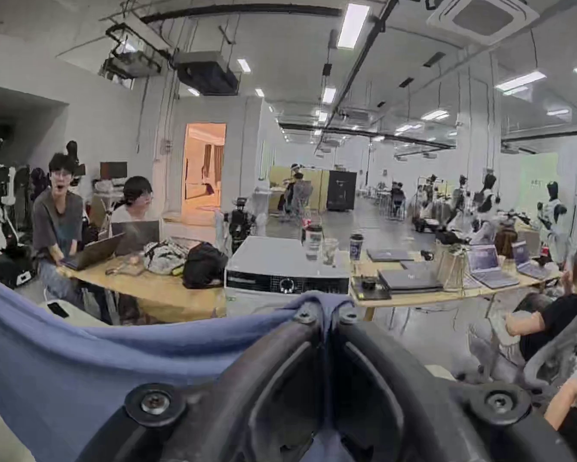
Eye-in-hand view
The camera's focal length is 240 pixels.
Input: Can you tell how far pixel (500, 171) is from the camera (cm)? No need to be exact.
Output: 446 centimeters.
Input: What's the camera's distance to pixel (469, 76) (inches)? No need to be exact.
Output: 163 inches.
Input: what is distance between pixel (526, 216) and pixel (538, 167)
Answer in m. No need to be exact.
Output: 1.43 meters.
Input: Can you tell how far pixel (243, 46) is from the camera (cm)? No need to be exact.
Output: 585 centimeters.
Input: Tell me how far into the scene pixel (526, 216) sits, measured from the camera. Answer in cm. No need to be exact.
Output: 239 centimeters.
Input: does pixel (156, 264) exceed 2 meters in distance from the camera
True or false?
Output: False.
